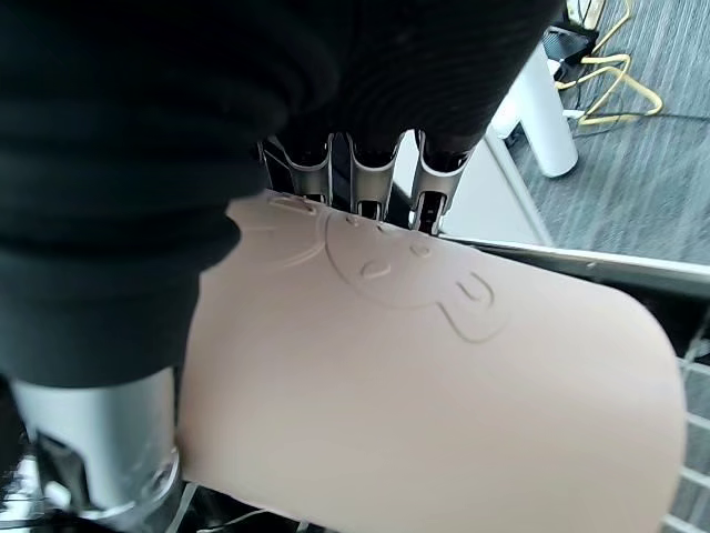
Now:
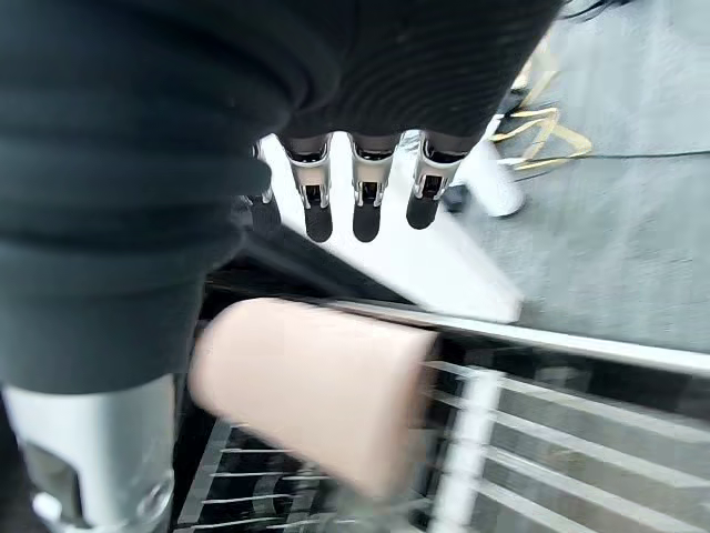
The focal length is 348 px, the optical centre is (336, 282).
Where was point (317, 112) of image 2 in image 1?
on the gripper
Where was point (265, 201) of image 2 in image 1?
hidden
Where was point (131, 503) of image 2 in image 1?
on the gripper
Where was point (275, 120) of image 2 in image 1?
on the gripper
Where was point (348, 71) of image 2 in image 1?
on the gripper
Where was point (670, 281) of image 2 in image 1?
out of view
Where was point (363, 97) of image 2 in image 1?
on the gripper
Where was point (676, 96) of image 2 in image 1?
out of view
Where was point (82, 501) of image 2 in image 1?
on the gripper
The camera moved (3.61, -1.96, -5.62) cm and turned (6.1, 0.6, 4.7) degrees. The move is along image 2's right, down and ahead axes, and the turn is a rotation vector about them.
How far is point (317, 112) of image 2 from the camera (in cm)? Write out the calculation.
Match in image 1: it moves with the camera, so can't triangulate
Estimated depth ≈ 7.3 cm
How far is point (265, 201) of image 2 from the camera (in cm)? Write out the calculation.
Match in image 1: hidden, so can't triangulate
Estimated depth ≈ 25.7 cm
